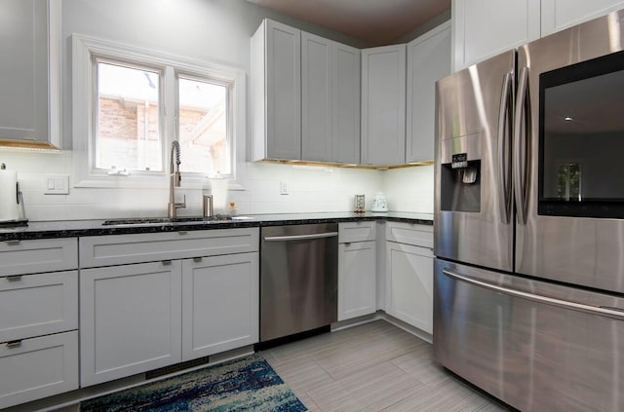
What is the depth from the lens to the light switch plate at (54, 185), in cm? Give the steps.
Edges: (43, 184), (69, 184)
True size parallel to the image plane ≈ 17.2 cm
Apparent size = 69 − 43 = 26 px
Focal length ≈ 310 px
Distance = focal length × true size ÷ apparent size = 310 × 17.2 ÷ 26 = 205.1 cm
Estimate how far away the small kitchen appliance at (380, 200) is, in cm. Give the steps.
Edges: (379, 192), (379, 211)
True size parallel to the image plane ≈ 21.2 cm
Apparent size = 211 − 192 = 19 px
Distance = focal length × true size ÷ apparent size = 310 × 21.2 ÷ 19 = 345.9 cm
